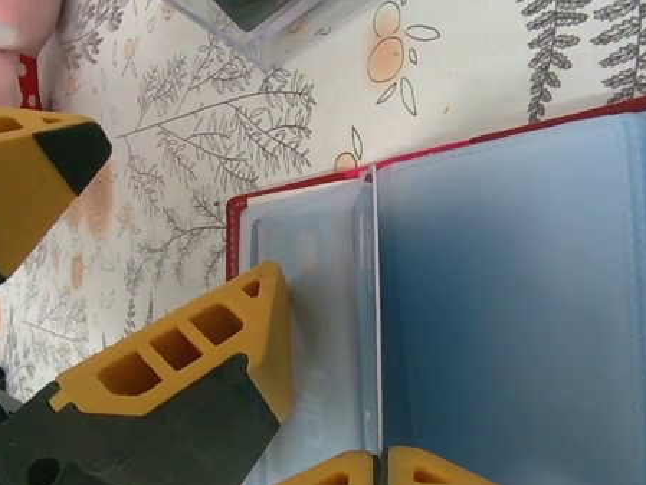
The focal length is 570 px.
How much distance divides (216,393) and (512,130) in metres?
0.08

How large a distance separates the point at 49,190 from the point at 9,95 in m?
0.15

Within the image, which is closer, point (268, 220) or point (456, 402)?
point (456, 402)

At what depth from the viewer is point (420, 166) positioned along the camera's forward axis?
12.6 cm

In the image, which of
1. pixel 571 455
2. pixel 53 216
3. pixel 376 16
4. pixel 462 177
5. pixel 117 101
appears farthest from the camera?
pixel 117 101

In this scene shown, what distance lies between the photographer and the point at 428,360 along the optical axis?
0.12m

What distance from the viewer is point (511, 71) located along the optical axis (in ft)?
0.38

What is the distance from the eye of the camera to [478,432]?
111 millimetres

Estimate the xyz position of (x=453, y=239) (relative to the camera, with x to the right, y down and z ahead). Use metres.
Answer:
(0.028, -0.001, 0.118)

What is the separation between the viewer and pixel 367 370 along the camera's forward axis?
138 millimetres

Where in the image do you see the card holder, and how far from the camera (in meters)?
(534, 363), 0.102 meters

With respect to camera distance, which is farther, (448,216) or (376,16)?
(376,16)

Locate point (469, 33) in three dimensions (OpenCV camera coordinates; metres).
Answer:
(0.032, -0.046, 0.124)

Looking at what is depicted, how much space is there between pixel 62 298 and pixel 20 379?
0.431 ft

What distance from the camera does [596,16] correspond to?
3.99 inches

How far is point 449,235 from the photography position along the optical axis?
0.389 feet

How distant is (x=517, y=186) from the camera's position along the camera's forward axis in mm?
106
